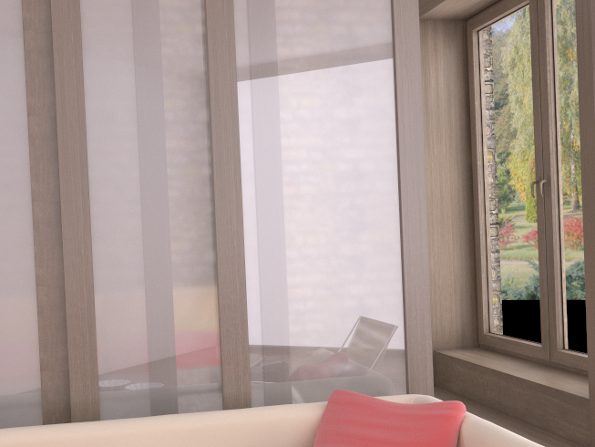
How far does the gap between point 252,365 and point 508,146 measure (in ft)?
9.75

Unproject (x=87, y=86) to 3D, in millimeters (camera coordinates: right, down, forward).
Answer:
(-737, -483, 2818)

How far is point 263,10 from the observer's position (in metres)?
2.94

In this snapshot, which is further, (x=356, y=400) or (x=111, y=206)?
(x=111, y=206)

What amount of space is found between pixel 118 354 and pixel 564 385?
2526mm

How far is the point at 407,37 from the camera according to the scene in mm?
3062

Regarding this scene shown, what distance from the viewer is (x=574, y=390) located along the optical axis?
4.14 metres

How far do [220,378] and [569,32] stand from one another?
9.60 ft

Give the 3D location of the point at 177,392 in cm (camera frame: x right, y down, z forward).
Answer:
(-43, 61, 287)

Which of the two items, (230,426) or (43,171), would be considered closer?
(230,426)

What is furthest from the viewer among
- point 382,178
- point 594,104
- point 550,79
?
point 550,79

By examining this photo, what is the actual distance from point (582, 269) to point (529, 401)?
2.56ft

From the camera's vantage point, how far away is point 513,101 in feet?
17.0

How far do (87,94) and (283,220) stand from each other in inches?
32.6

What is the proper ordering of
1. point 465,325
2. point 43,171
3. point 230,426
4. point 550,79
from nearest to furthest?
point 230,426, point 43,171, point 550,79, point 465,325

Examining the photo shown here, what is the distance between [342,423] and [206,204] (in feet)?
3.00

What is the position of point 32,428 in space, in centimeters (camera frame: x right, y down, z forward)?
(-84, 65, 248)

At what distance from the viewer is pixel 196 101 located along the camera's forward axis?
292cm

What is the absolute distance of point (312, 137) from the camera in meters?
2.97

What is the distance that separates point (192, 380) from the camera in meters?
2.89

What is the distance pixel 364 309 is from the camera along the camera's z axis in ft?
9.86

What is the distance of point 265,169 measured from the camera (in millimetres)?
2925

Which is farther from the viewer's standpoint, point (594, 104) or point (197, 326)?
point (594, 104)
